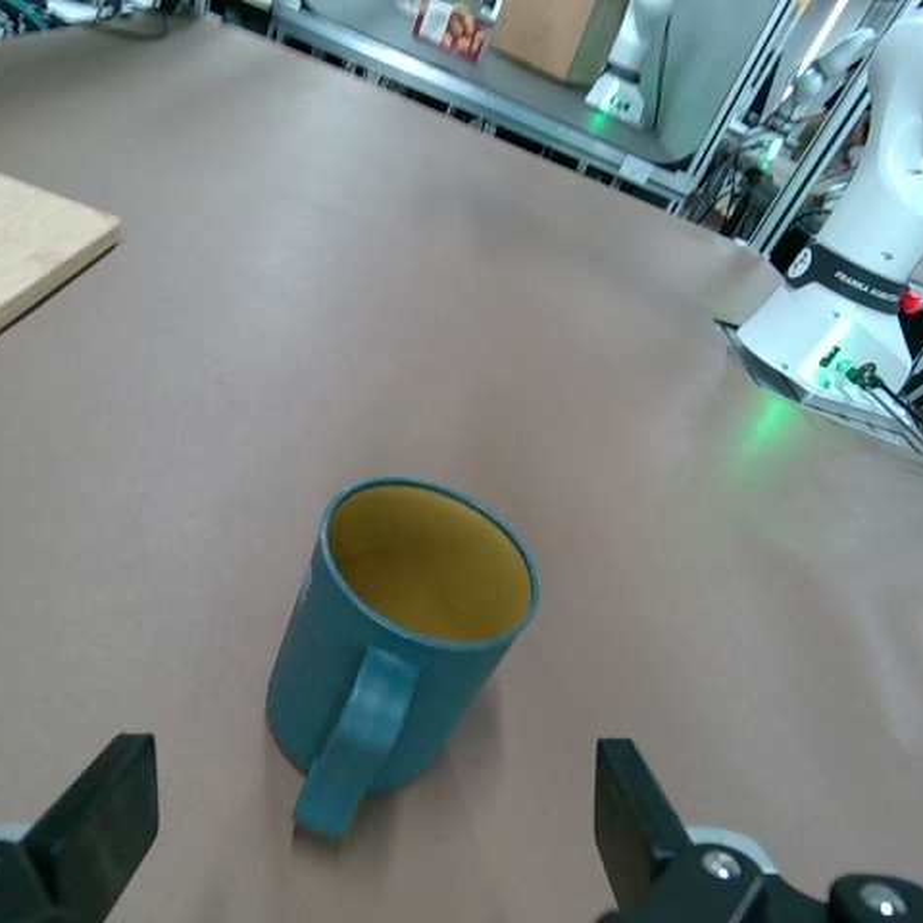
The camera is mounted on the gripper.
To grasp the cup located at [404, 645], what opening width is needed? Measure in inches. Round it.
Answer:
I'd estimate 3 inches.
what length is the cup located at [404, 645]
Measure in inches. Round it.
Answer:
5 inches.
